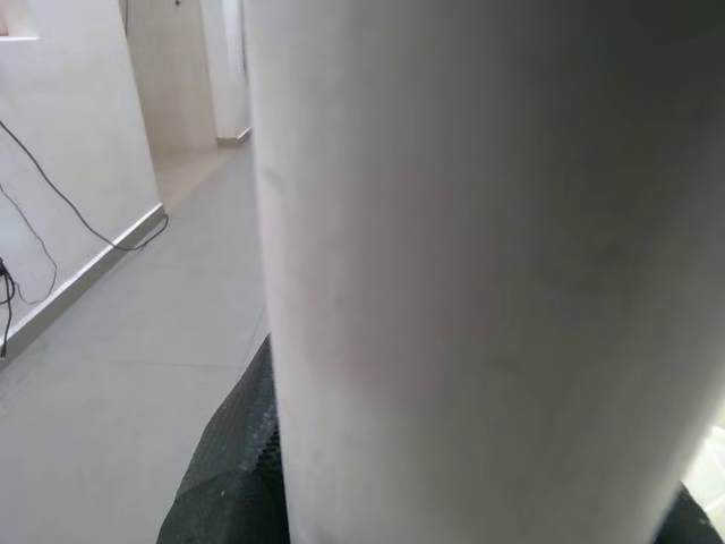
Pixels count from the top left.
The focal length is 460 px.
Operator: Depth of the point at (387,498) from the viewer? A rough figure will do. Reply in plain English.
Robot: The point at (387,498) sits 7 cm from the camera.
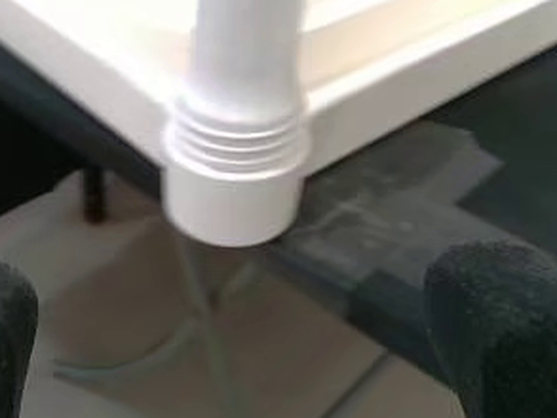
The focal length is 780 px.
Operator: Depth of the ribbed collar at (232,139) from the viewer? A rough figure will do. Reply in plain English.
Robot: The ribbed collar at (232,139) sits 28 cm from the camera.
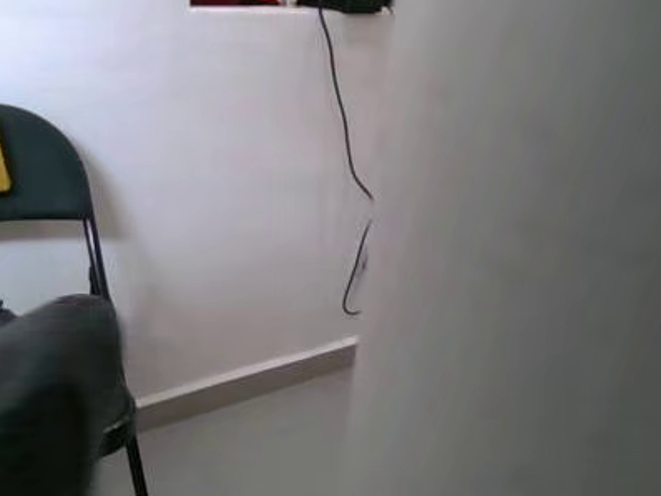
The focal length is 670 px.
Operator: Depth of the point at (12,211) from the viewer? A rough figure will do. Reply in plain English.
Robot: The point at (12,211) sits 93 cm from the camera.
